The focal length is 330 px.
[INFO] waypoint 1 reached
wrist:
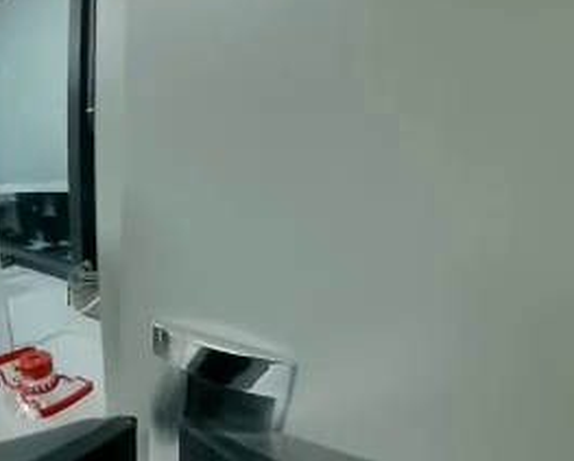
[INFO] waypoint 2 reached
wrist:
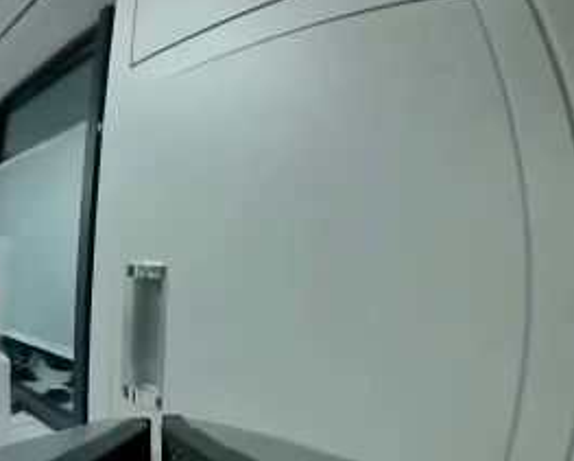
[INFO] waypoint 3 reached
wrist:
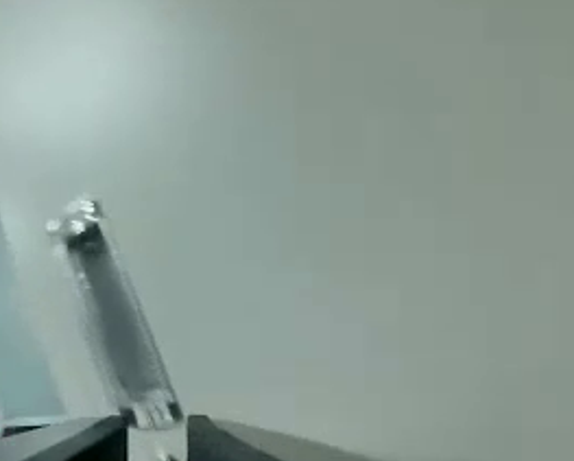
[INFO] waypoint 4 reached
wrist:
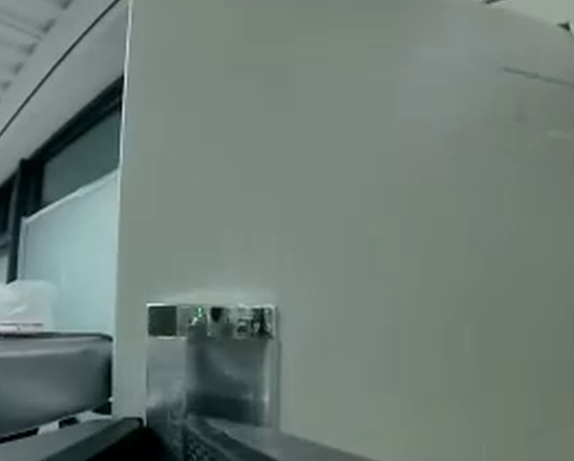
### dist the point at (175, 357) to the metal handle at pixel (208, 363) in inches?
0.4

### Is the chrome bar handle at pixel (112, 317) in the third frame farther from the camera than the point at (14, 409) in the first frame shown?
no

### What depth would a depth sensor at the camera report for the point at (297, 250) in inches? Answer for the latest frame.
4.7

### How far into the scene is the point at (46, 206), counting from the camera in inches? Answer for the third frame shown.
5.0

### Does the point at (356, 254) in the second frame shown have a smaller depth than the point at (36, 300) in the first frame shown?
yes

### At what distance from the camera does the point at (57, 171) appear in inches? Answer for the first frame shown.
47.3

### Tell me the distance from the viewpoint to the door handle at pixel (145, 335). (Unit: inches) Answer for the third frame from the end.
8.2

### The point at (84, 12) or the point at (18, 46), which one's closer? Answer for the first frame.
point at (84, 12)

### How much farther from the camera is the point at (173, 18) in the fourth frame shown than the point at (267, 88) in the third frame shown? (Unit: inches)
1.2

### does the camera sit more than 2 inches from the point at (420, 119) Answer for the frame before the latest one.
yes

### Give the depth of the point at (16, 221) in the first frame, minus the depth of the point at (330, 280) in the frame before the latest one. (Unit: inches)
63.2

